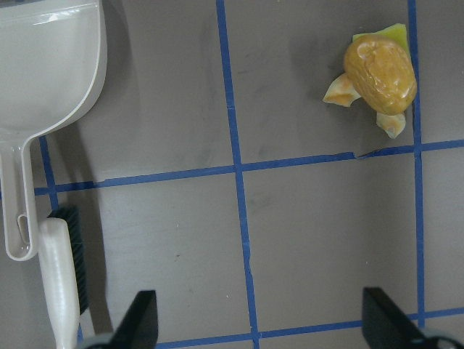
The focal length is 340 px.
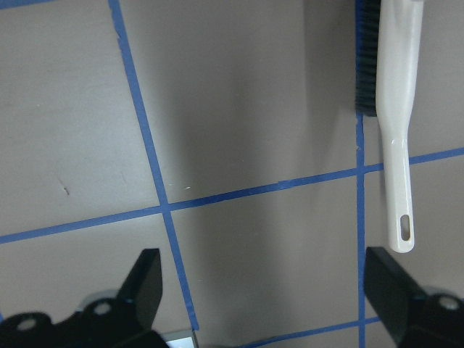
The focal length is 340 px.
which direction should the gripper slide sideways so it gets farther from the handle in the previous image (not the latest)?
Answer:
right
